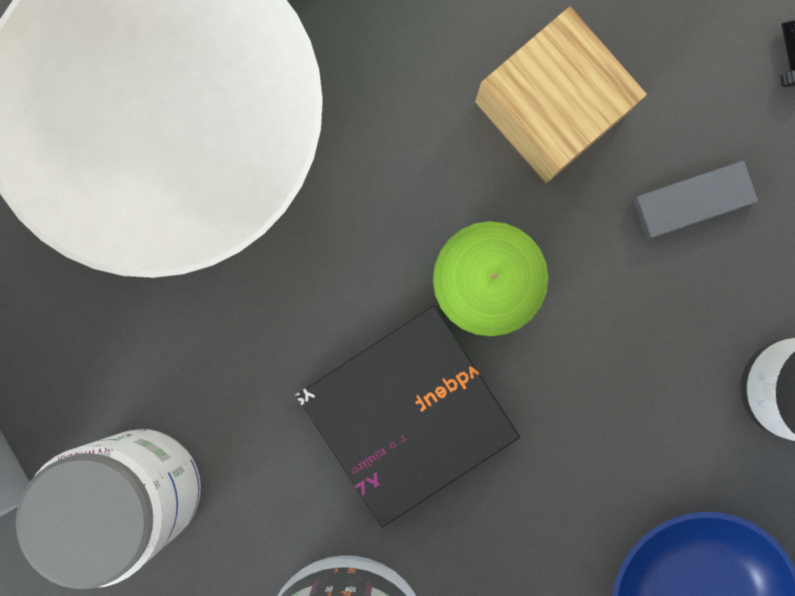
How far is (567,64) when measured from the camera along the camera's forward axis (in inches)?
28.30

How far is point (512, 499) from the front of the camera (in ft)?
2.534

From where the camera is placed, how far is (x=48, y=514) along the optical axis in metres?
0.623

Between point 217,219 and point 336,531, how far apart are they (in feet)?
0.599

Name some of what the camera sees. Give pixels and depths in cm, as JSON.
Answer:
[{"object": "box", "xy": [407, 416], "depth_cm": 74.7}, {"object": "bowl", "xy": [154, 126], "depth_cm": 77.5}]

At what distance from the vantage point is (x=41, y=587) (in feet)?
2.532

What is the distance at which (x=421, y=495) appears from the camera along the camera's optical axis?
0.745 metres

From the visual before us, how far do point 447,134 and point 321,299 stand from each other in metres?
0.115

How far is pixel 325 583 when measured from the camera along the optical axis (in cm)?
68.7

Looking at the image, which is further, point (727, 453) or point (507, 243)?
point (727, 453)

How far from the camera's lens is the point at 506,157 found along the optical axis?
778 millimetres

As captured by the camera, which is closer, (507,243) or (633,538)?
(507,243)

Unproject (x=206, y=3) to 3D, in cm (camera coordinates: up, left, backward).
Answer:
(15.9, 10.3, -75.7)

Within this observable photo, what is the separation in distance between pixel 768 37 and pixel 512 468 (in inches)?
10.93

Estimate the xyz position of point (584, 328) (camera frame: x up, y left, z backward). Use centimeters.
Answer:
(-1.7, -10.3, -77.5)

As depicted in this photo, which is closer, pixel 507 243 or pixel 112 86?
pixel 507 243

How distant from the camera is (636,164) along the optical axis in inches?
30.61

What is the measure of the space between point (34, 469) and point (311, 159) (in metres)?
0.236
